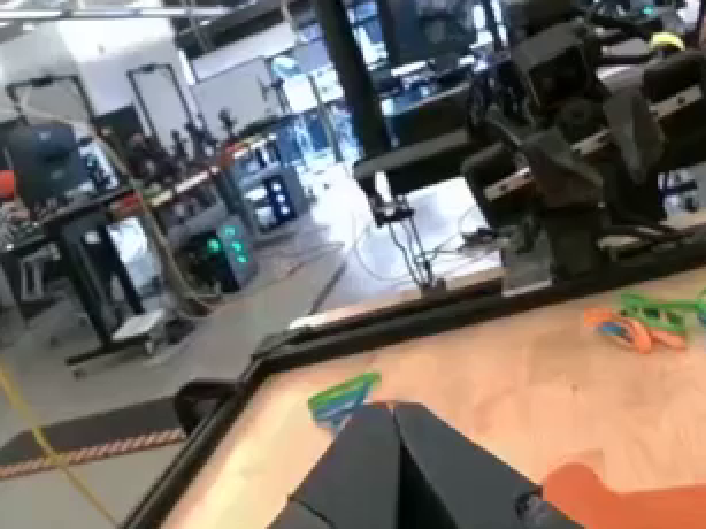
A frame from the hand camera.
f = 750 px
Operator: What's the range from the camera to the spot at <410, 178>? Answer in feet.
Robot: 3.8
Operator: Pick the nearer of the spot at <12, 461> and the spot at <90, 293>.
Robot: spot at <12, 461>
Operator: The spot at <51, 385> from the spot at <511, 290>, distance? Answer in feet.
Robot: 14.7
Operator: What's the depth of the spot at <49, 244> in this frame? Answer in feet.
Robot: 15.7
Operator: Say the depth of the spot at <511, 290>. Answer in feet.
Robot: 2.5
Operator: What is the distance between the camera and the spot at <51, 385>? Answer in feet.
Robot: 15.3
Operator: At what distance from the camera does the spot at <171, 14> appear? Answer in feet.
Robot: 18.0
